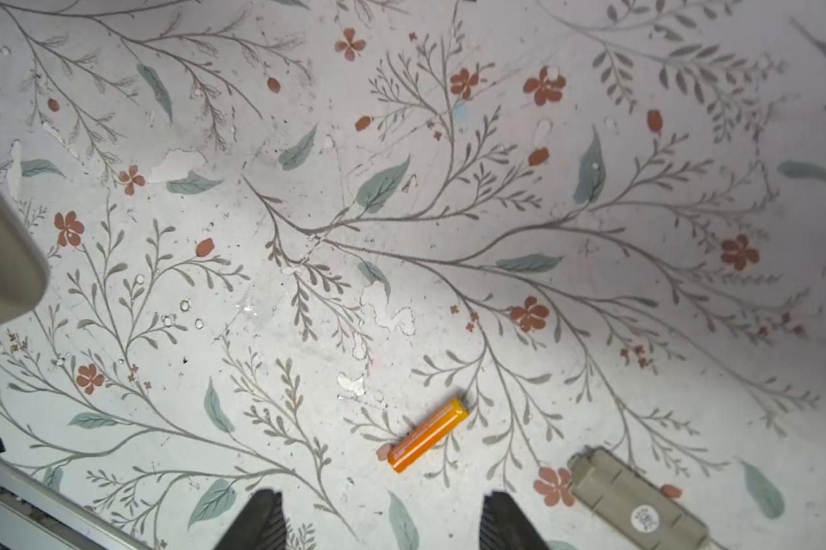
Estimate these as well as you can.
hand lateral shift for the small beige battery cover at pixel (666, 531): Right 12.5cm.
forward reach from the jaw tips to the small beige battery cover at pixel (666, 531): 5.8cm.
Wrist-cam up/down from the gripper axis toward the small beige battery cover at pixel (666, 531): Down.
